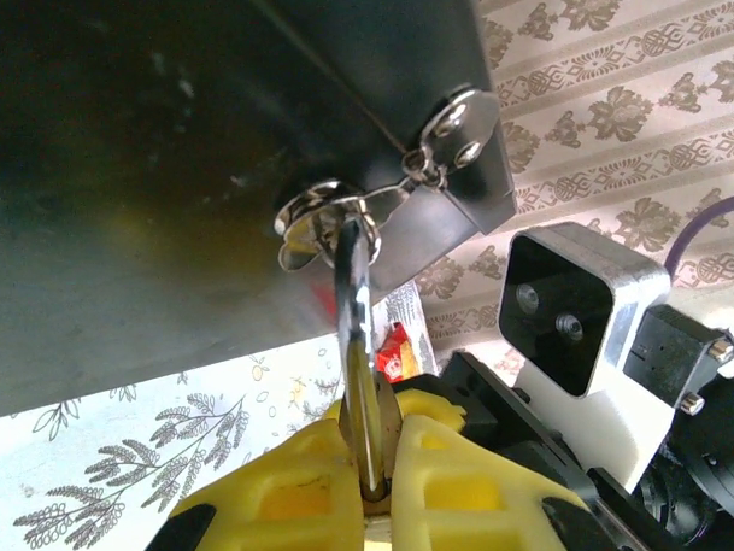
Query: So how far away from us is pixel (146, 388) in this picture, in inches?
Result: Around 6.9 inches.
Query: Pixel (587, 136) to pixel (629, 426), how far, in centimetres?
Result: Around 54.0 centimetres.
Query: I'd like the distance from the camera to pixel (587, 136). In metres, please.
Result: Around 0.589 metres.
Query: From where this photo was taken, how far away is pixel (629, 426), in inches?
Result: Around 5.5 inches.
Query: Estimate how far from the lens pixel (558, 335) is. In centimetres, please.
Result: Around 13.7 centimetres.
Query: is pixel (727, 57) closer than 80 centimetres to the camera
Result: Yes.
